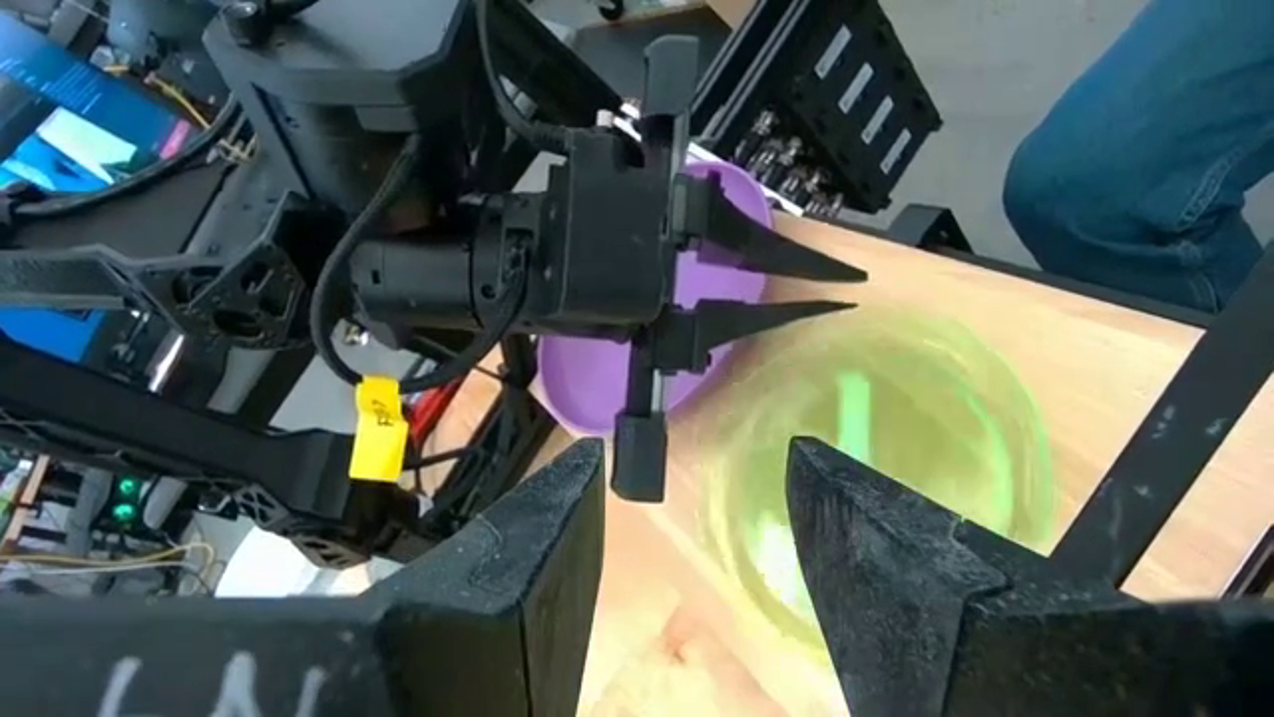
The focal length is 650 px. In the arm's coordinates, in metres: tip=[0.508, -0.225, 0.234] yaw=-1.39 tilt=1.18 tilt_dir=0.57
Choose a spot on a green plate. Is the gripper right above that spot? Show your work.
Green plate: pixel (898, 449)
Where the gripper would land: (1042, 674)
Offset right in the image ≈ -0.024 m
Offset up in the image ≈ 0.095 m
Image right, in the arm's axes = (cos(yaw), sin(yaw)) = (cos(-1.39), sin(-1.39)) = (0.180, -0.984)
Image up, in the arm's axes = (-sin(yaw), cos(yaw)) = (0.984, 0.180)
Move = offset right · image right + offset up · image up = -0.024 · (0.180, -0.984) + 0.095 · (0.984, 0.180) = (0.089, 0.041) m
Target = tip + move = (0.508, -0.225) + (0.089, 0.041) = (0.597, -0.184) m
Distance to move = √(0.089² + 0.041²) = 0.098 m
Lined up (within 0.02 m)? 0.098 ≥ 0.02, so no
